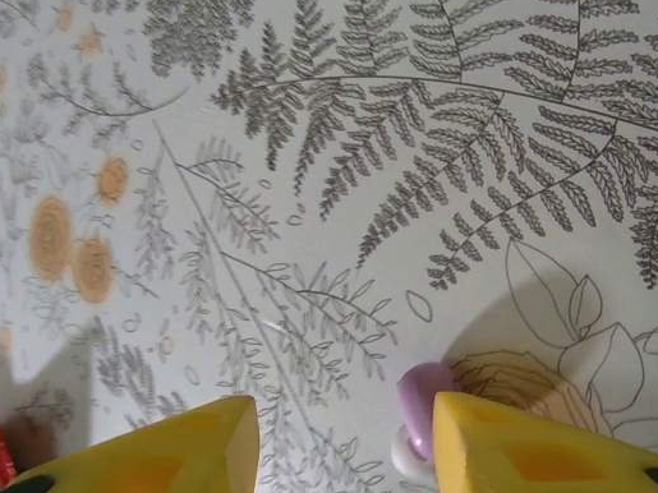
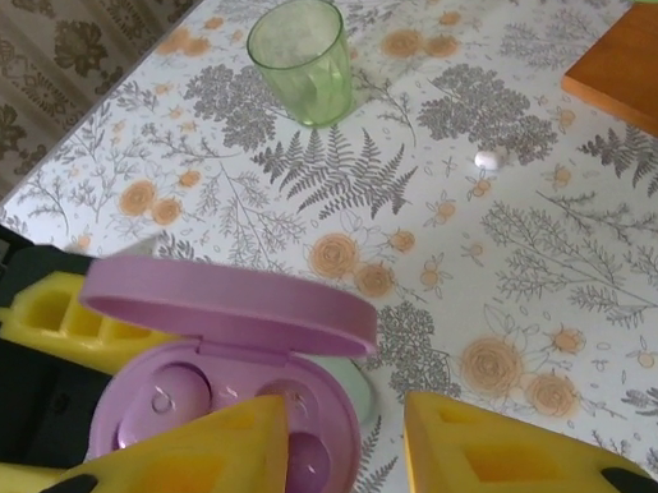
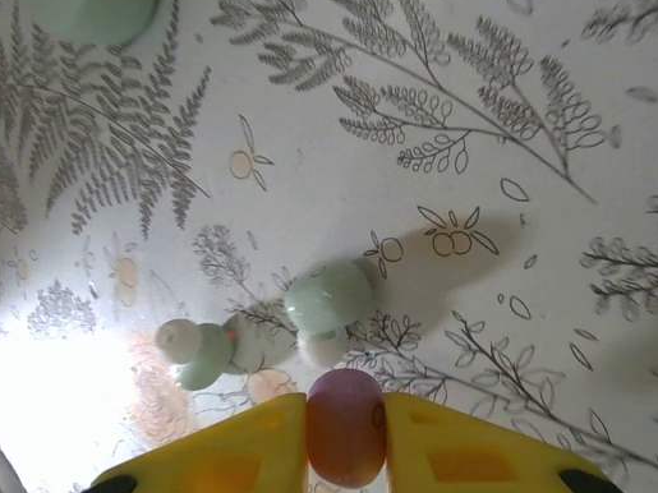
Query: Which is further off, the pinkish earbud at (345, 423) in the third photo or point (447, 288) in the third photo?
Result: Point (447, 288) in the third photo
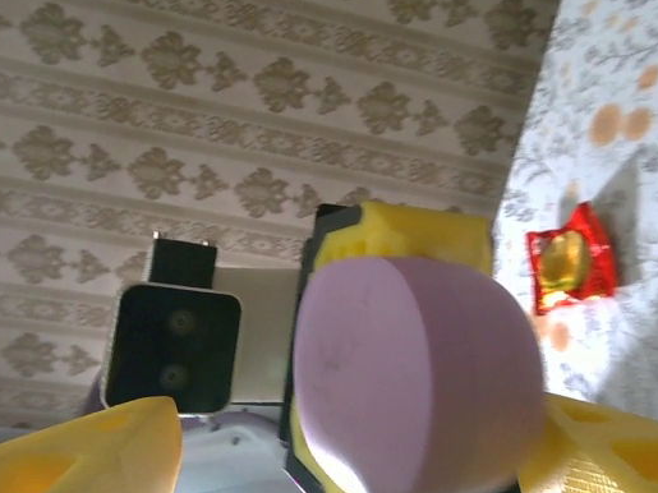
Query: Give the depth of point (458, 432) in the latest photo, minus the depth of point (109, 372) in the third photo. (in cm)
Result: -12.3 centimetres
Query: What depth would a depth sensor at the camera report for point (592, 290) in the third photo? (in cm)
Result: 9.2 centimetres
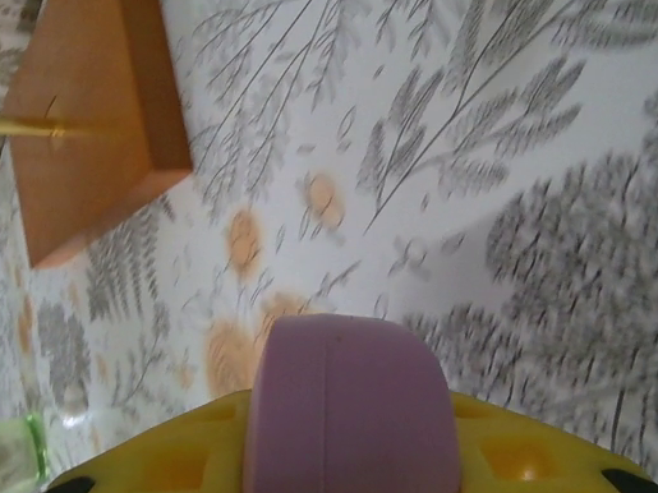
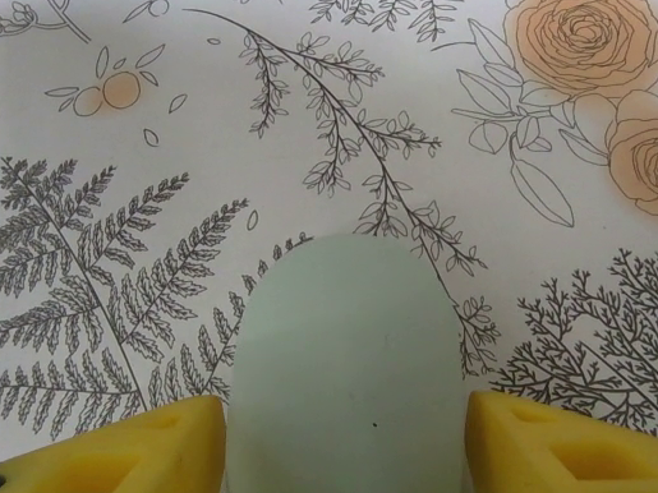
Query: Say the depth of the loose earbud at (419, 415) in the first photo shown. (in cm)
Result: 10.9 centimetres
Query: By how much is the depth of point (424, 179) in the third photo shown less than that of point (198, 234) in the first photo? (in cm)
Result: 6.5 centimetres
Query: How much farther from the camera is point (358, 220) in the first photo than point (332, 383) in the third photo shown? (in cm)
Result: 4.4 centimetres
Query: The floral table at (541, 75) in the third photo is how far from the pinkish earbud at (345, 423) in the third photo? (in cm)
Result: 7.4 centimetres
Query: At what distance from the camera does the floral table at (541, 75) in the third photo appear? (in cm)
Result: 9.3 centimetres
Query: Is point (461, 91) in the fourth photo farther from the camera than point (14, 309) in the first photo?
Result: Yes
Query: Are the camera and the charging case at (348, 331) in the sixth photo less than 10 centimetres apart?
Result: Yes
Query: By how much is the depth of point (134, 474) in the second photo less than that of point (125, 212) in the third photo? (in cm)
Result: 10.9 centimetres
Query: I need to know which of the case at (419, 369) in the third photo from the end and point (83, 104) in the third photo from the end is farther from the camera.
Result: Point (83, 104) in the third photo from the end
